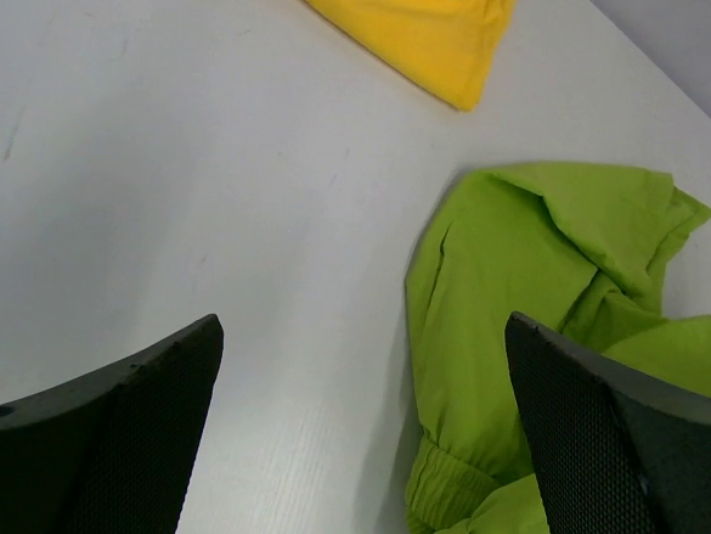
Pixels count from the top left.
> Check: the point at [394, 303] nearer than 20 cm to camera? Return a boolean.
False
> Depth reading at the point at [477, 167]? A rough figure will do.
About 43 cm.
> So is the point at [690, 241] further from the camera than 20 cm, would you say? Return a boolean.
True
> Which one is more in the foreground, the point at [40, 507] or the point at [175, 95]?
The point at [40, 507].
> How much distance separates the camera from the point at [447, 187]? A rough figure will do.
About 41 cm.
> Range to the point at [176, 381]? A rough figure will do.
About 11 cm.
